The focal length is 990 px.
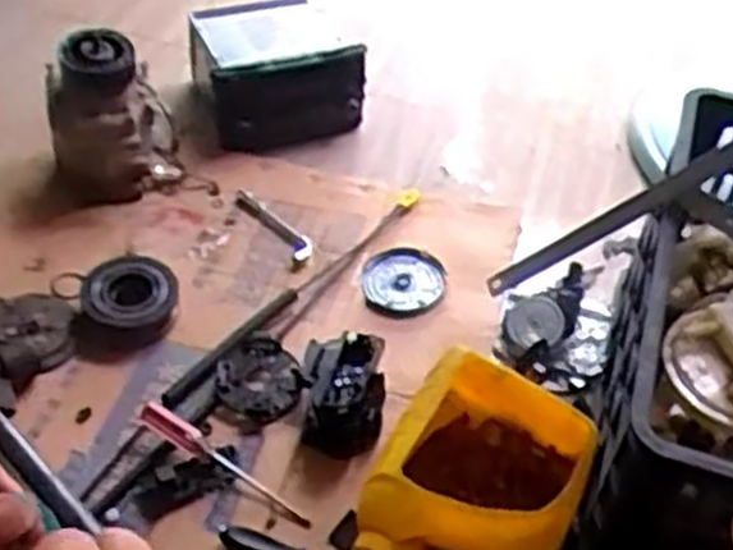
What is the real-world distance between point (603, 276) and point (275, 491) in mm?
530

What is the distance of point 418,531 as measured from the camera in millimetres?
893

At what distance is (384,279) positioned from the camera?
1168 mm

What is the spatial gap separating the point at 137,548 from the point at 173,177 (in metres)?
0.863

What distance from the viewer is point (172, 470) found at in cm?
93.1

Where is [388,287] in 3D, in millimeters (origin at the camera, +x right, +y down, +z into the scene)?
(26, 14, 1162)

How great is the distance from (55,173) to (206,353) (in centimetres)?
29.4

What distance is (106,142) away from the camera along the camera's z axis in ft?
3.655

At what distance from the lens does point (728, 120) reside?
1.084m

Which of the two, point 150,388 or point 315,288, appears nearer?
point 150,388

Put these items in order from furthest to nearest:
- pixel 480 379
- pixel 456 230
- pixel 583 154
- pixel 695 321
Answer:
pixel 583 154 > pixel 456 230 > pixel 480 379 > pixel 695 321

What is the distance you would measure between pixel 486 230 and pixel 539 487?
36.9 cm

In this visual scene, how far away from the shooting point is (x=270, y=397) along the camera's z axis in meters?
1.012

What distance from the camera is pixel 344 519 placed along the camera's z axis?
94.5 cm

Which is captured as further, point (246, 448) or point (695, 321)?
point (246, 448)

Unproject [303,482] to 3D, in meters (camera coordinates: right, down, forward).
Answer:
(-0.062, 0.205, 0.983)

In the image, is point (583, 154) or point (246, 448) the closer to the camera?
point (246, 448)

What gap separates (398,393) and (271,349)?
0.143m

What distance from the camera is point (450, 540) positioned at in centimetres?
89.9

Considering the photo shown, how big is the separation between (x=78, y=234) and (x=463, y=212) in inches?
18.27

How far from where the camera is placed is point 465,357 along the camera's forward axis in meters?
0.951

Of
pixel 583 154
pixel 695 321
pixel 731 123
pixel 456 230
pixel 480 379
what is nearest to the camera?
pixel 695 321

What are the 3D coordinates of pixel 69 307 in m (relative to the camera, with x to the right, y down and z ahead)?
(-0.307, 0.034, 1.040)
